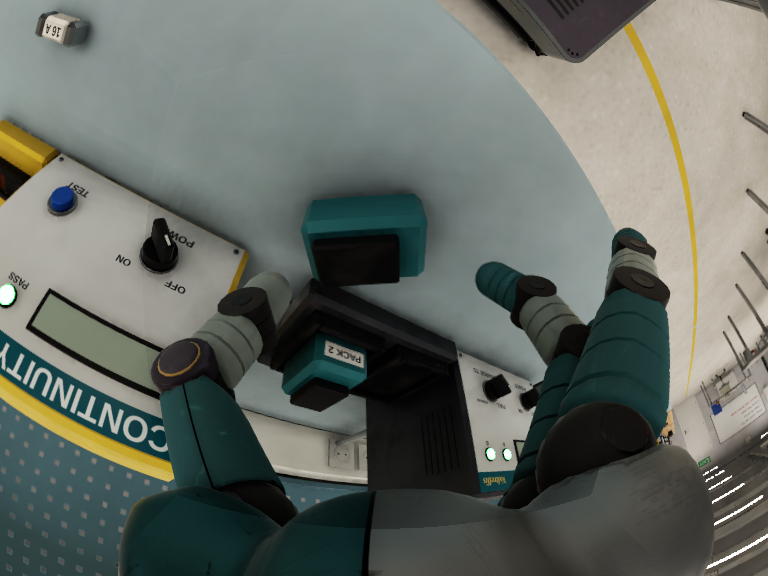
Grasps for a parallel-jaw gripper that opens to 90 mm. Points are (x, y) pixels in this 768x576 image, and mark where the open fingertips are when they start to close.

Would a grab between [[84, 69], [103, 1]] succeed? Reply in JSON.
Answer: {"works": false, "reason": "slips"}

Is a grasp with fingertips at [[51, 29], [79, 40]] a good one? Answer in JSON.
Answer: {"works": false, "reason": "too_narrow"}

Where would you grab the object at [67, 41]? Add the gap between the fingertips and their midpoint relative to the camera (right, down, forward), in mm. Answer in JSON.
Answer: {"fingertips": [[61, 49], [73, 3]], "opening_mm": 41, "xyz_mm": [-245, -202, 74]}

